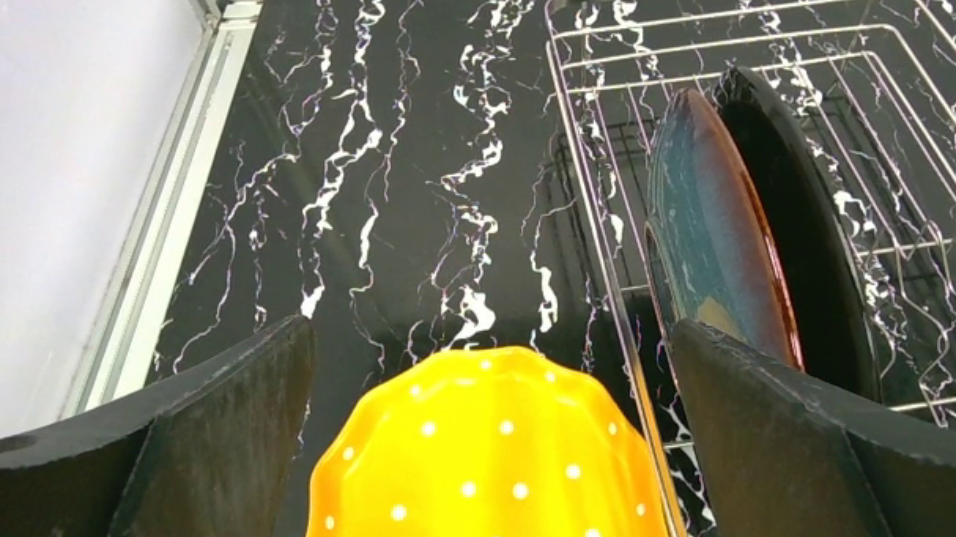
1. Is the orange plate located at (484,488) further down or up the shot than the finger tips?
Down
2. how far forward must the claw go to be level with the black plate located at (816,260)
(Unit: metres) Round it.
~0.06m
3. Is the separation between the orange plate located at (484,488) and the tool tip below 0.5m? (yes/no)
Yes
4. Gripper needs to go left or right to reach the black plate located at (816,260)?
Right
